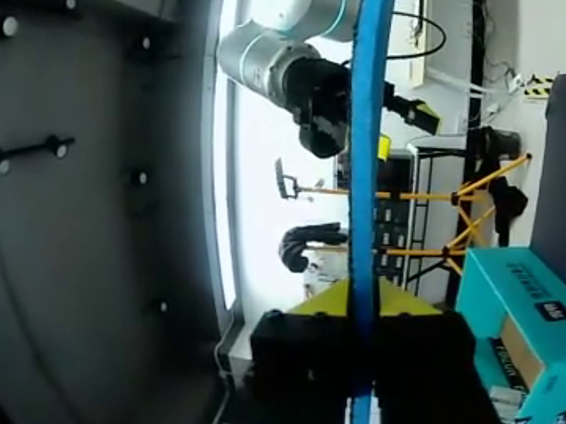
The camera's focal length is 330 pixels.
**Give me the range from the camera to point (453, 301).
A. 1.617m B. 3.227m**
B

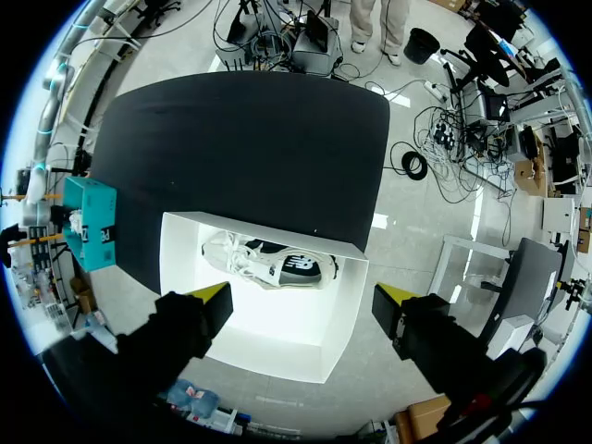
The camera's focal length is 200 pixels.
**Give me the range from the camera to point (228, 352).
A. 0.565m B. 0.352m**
B

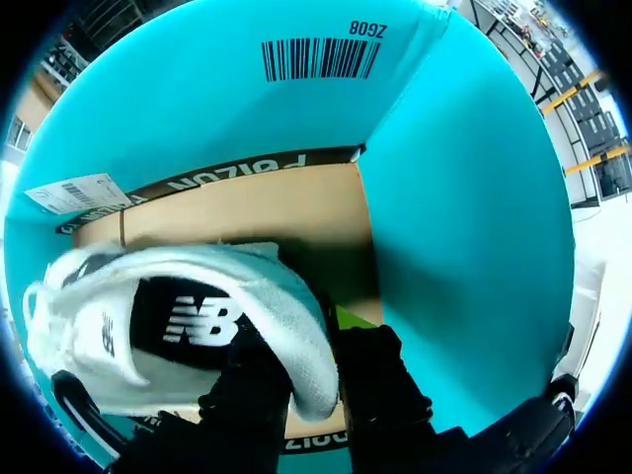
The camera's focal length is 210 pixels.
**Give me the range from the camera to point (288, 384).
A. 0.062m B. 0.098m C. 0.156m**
A

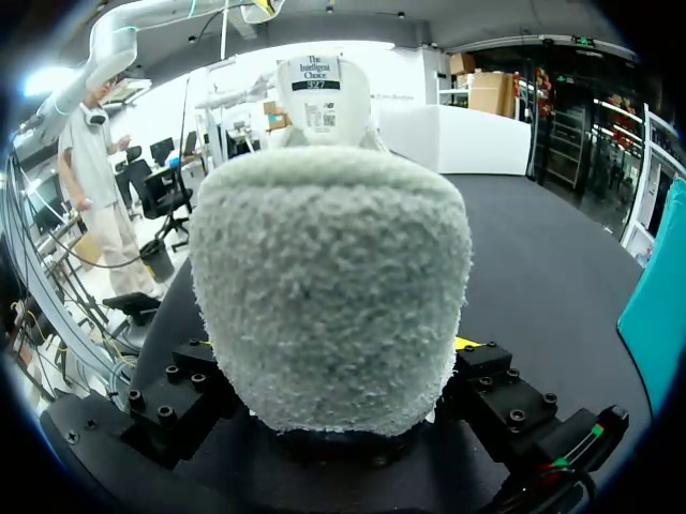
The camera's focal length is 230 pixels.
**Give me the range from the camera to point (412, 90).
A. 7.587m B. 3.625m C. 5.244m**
B

